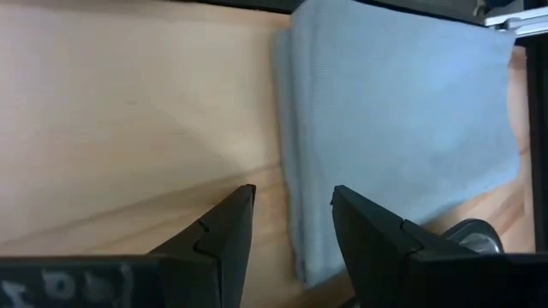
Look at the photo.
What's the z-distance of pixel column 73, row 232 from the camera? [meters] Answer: Pixel column 73, row 232 sits about 0.078 m away.
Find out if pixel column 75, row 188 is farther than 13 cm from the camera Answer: No
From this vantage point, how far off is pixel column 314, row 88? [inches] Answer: 4.7 in, roughly.
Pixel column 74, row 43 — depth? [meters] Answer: Looks like 0.078 m.
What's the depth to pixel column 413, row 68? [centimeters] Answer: It's about 16.4 cm away.
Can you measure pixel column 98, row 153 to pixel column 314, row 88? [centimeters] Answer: That's roughly 8.4 cm.
